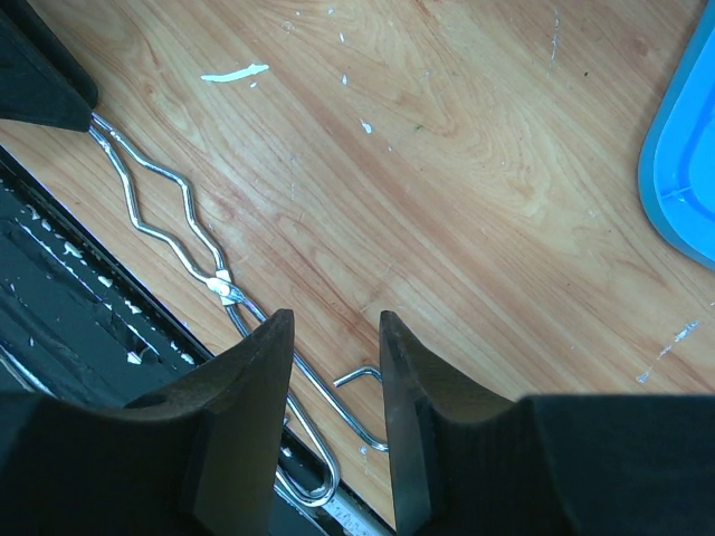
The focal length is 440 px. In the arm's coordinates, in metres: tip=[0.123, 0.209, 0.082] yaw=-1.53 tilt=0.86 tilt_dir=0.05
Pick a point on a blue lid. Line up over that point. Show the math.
Blue lid: pixel (676, 166)
Spot straight below the gripper: (342, 302)
Error right in the image ≈ 0.162 m
Error up in the image ≈ 0.066 m
Image right, in the arm's axes = (cos(yaw), sin(yaw)) = (cos(-1.53), sin(-1.53)) = (0.041, -0.999)
Image up, in the arm's axes = (-sin(yaw), cos(yaw)) = (0.999, 0.041)
Move = error right · image right + error up · image up = 0.162 · (0.041, -0.999) + 0.066 · (0.999, 0.041) = (0.073, -0.159) m
Goal = tip + move = (0.123, 0.209) + (0.073, -0.159) = (0.196, 0.050) m
Length of the move = √(0.073² + (-0.159)²) = 0.175 m
Already lined up (within 0.02 m)? 0.175 ≥ 0.02, so no
